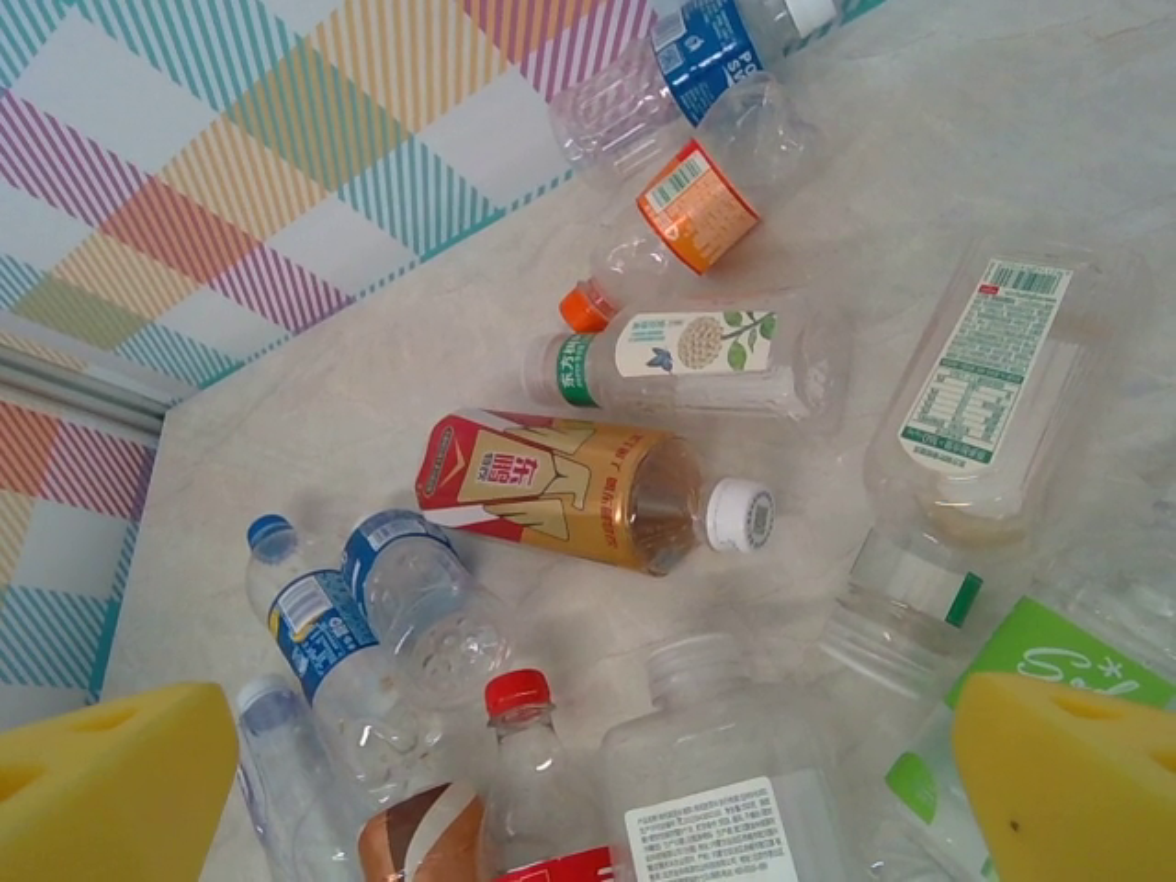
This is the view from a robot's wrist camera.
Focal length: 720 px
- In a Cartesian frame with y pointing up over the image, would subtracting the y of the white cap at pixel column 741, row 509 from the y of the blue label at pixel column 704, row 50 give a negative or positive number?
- positive
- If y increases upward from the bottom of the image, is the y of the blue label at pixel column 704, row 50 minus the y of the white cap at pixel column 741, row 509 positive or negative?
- positive
